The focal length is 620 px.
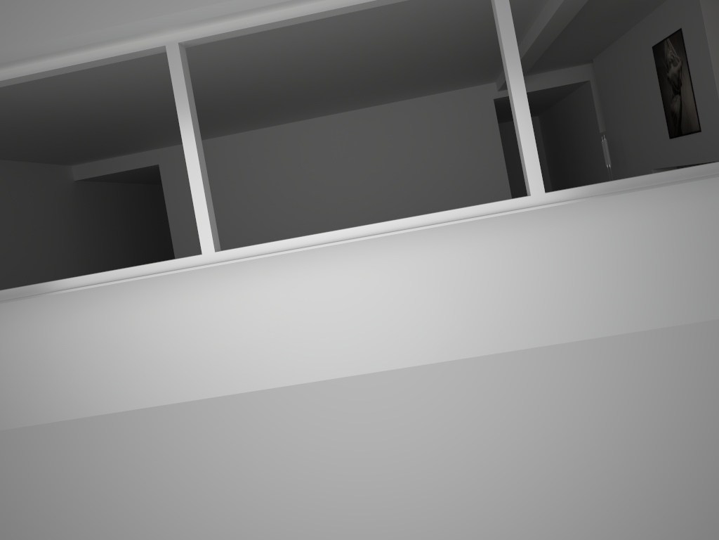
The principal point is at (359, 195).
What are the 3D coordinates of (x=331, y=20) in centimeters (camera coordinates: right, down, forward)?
(-22, -135, 477)

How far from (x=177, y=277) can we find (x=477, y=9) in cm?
324

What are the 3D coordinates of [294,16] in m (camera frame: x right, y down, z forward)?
(-0.38, -1.05, 3.63)

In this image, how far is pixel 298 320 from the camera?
3948 millimetres

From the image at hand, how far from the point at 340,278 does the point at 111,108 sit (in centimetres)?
374

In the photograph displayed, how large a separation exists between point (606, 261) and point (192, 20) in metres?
3.02

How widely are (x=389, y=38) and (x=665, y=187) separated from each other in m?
2.81

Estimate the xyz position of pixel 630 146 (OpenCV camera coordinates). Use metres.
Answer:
(3.42, -0.62, 7.82)

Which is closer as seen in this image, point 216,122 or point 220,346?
point 220,346

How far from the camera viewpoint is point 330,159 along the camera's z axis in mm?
9348

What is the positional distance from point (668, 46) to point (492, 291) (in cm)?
389

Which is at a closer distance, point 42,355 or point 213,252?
point 213,252

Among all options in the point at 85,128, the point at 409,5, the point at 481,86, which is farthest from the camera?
the point at 481,86

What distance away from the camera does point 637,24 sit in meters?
6.90

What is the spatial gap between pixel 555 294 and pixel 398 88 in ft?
16.0

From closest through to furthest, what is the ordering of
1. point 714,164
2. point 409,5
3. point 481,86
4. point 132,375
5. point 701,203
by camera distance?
1. point 714,164
2. point 701,203
3. point 132,375
4. point 409,5
5. point 481,86

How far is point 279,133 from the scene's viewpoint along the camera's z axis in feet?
30.9

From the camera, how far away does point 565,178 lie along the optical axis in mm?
11551

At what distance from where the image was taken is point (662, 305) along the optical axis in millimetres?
3727

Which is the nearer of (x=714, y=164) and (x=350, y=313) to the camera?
(x=714, y=164)

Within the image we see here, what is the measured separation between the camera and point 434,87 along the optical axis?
8.60 meters

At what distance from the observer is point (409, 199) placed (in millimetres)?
9228

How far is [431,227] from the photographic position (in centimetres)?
355
